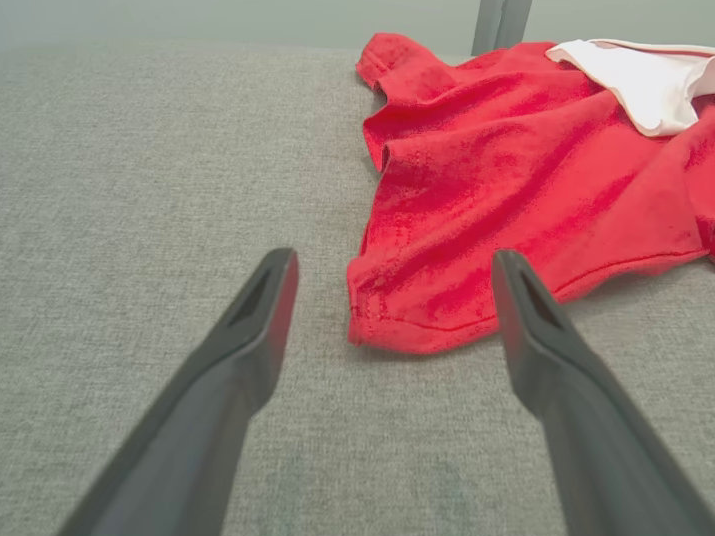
(1) Judging by depth only, is pixel (454, 151) nearer to the viewer than pixel (361, 473)?
Solution: no
(2) Say which is nearer to the lens: pixel (609, 451) or pixel (530, 458).
Solution: pixel (609, 451)
(3) Tell me whether pixel (359, 126) is closer to the camera than pixel (17, 522).
Solution: no
(4) What distance is pixel (23, 232) from the camera at? A rough figure will do.
Solution: 22 centimeters
